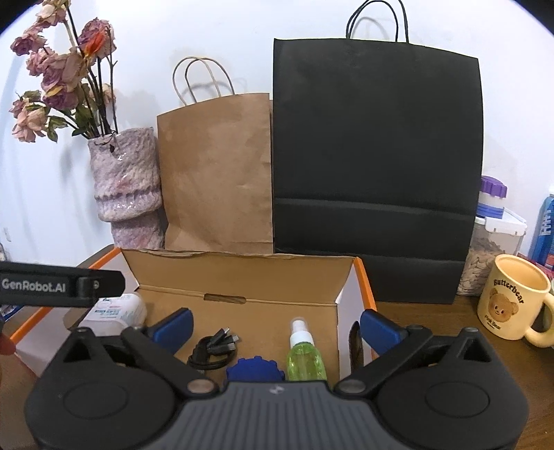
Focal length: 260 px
Depth-wise, which is further back, the spot at (94,257) or the spot at (399,366)?
spot at (94,257)
Roughly how far is the spot at (333,146) from the spot at (94,257) in the actual scene, in centimetres?
52.7
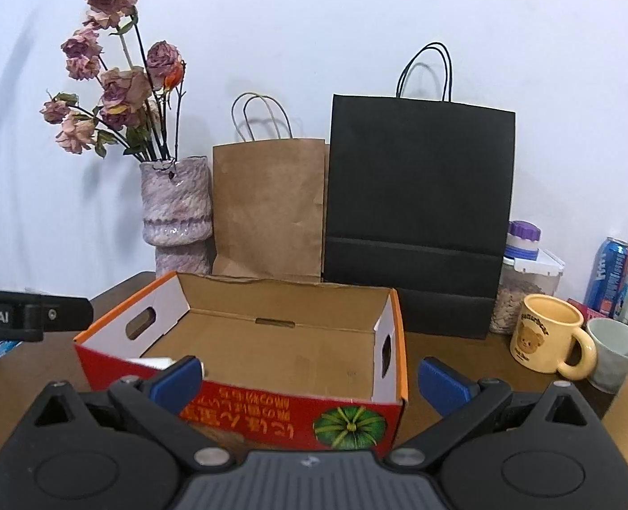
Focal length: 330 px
Depth-wise, which is further back, the spot at (171,160) or the spot at (476,245)?
spot at (171,160)
Roughly how far is the spot at (171,160) from the spot at (366,281) in the actual scene, in centimetres?
36.2
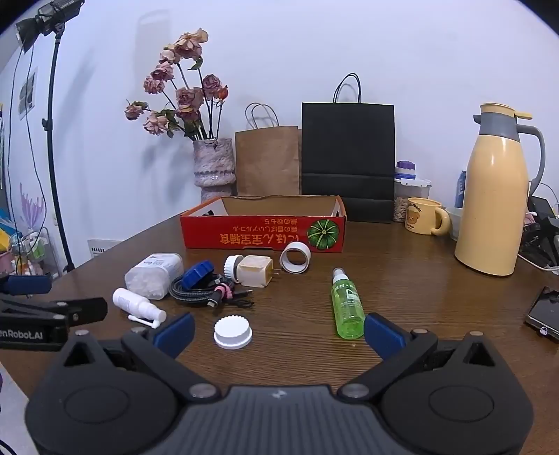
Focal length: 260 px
Depth-wise, which is further back, the spot at (180,345) or the spot at (263,349)?
spot at (263,349)
Roughly how far is the spot at (180,345) from the spot at (169,41) in the actual scene, in centimetres?
111.7
